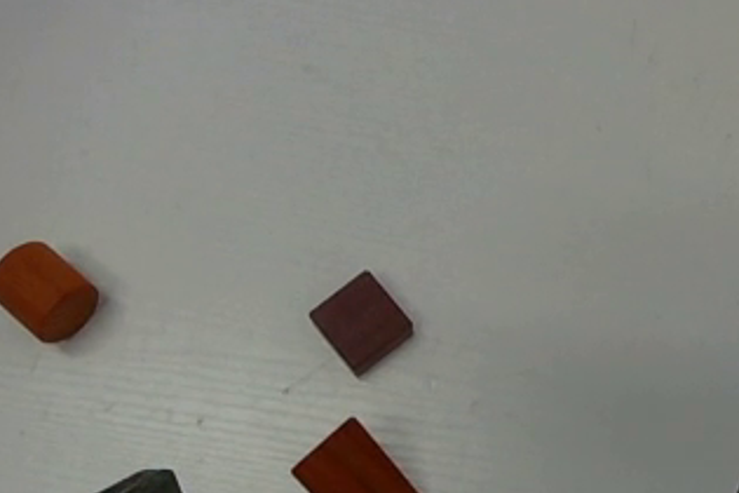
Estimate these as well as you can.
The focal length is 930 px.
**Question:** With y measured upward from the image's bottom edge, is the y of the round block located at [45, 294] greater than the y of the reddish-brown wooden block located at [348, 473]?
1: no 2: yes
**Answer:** 2

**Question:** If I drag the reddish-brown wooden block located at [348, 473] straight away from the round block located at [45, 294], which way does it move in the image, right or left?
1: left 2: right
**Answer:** 2

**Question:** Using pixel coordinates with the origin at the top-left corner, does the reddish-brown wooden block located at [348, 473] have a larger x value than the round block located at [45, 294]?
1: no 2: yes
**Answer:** 2

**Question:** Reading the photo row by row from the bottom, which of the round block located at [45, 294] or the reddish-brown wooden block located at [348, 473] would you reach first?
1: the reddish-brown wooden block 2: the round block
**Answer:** 1

